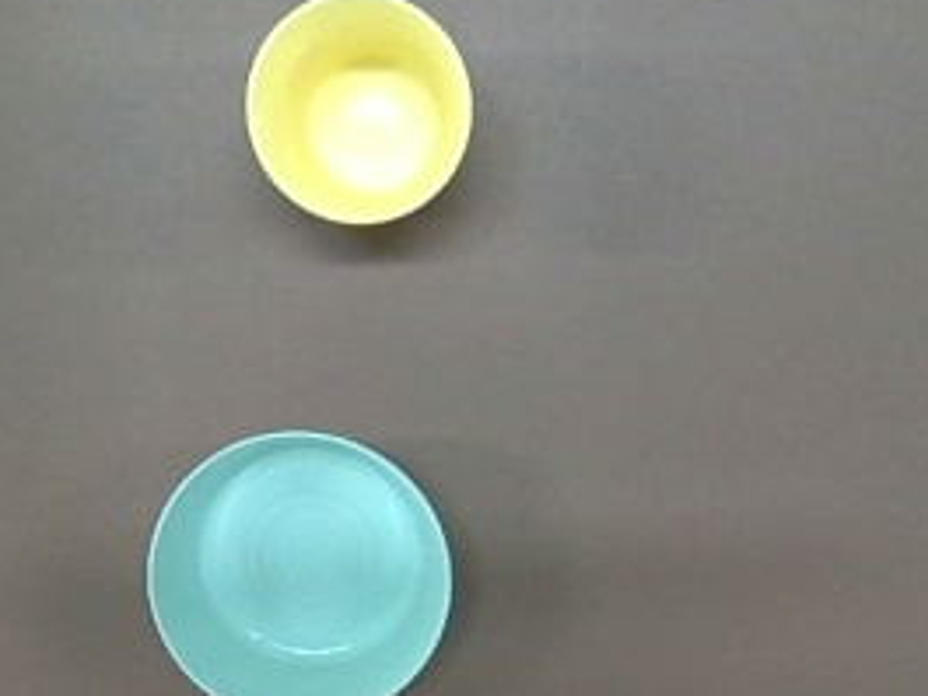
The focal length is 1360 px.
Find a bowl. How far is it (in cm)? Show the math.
Position in the image: (295, 561)
Opposite edges: (148, 577), (449, 577)
Span in the image = 449 - 148 = 301 px
True span: about 12.5 cm
Depth = focal length * true span / span in the image = 1360 * 12.5 / 301 = 56.5 cm
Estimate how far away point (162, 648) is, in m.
0.599
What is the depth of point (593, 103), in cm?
54.2
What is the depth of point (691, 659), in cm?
60.0
